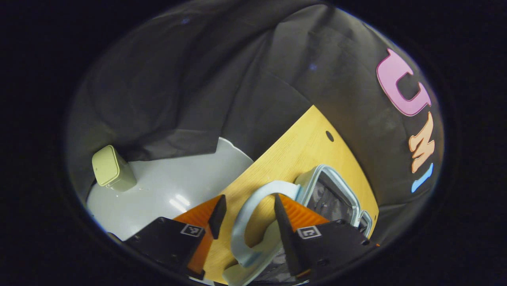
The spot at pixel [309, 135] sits 37.8 cm from the camera.
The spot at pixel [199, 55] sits 30.2 cm from the camera.
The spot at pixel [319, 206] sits 19.6 cm from the camera.
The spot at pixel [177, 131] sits 60.3 cm from the camera.
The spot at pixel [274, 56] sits 41.8 cm from the camera.
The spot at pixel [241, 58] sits 40.4 cm from the camera.
